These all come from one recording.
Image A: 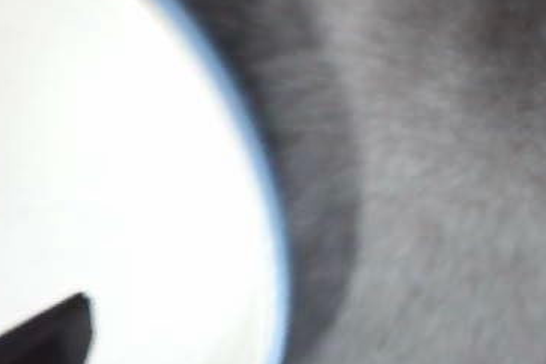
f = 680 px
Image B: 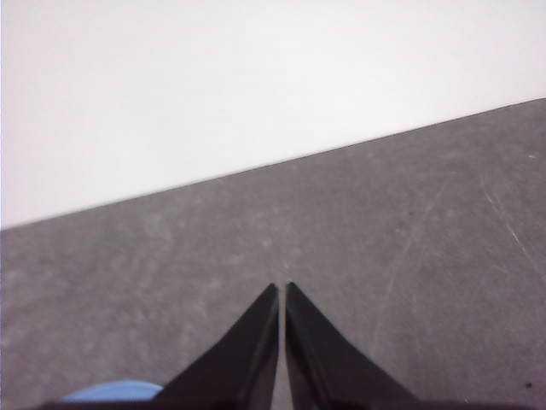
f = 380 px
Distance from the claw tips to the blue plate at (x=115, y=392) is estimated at 266 mm.
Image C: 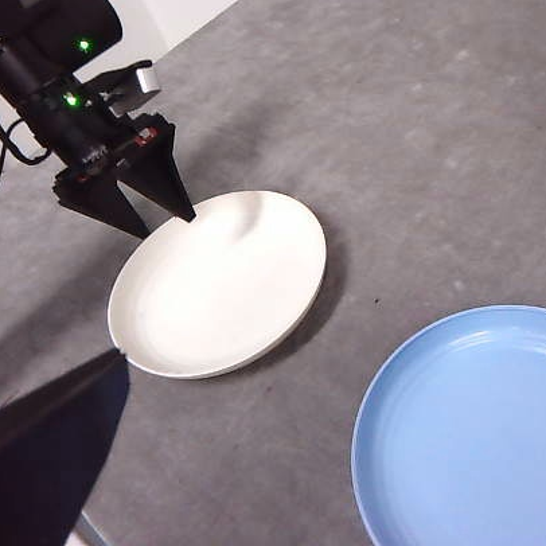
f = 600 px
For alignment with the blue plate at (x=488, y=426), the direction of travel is right.
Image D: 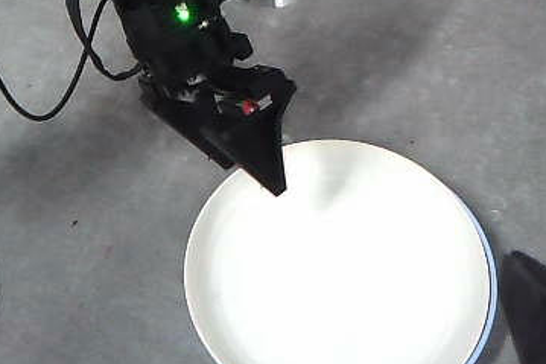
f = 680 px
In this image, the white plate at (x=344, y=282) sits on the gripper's right.
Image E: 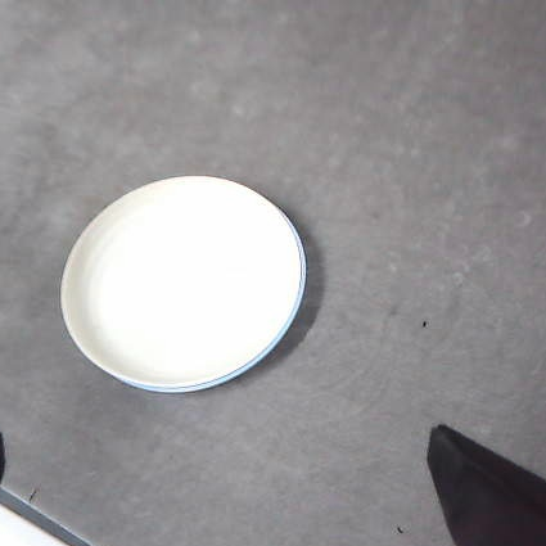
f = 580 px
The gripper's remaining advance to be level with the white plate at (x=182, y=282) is 370 mm.
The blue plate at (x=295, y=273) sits 352 mm from the gripper's fingertips.
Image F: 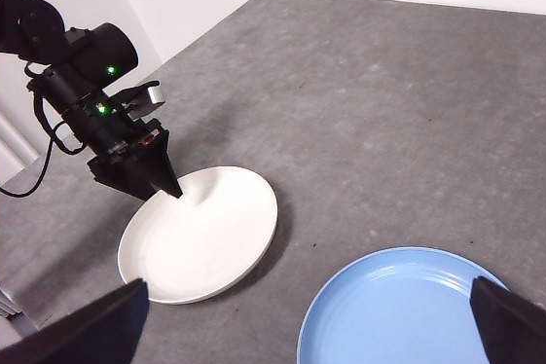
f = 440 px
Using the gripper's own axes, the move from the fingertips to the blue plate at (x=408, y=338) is 89 mm to the right, 200 mm down and 217 mm forward.
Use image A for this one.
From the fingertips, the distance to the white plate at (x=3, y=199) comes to 157 mm.
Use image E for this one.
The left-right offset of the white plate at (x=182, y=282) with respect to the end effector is 30 mm to the left.
